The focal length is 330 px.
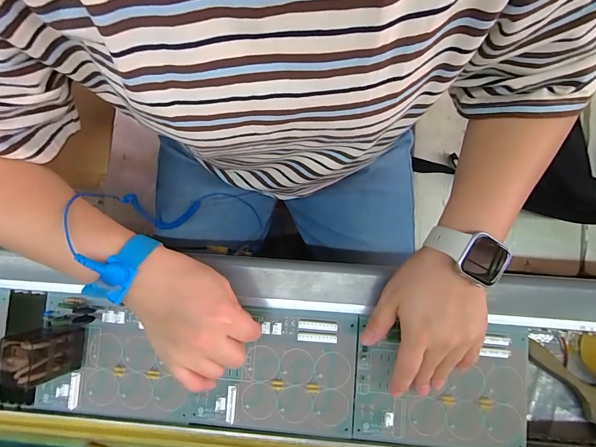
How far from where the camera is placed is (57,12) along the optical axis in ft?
0.63

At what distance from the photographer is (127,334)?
346 mm

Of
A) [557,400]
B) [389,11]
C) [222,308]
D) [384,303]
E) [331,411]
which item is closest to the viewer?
[389,11]

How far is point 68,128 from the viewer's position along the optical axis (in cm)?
33.7

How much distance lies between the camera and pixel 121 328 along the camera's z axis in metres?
0.35

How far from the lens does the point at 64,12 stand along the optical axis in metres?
0.19

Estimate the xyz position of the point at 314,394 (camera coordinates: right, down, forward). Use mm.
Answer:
(17, 173, 334)

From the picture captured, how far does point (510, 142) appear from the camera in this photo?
0.30 metres

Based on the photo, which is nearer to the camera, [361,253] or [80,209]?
[80,209]

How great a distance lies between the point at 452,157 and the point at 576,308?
0.30m

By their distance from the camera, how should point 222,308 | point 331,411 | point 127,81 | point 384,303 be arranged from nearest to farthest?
point 127,81 < point 222,308 < point 384,303 < point 331,411

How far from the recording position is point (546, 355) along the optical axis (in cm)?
40.2

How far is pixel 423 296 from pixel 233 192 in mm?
325

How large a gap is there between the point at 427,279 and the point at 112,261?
0.802ft

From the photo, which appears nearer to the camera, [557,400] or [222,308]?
[222,308]

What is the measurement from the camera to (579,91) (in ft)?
0.90

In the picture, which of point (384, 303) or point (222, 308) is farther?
point (384, 303)

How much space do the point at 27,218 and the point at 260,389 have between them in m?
0.26

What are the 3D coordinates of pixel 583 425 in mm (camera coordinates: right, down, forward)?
(343, 243, 400)

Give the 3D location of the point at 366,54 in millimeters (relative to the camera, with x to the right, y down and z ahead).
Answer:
(41, -102, 204)

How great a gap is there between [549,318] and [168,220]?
491mm

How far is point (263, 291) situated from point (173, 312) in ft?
0.34

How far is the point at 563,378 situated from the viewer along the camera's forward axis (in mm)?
397
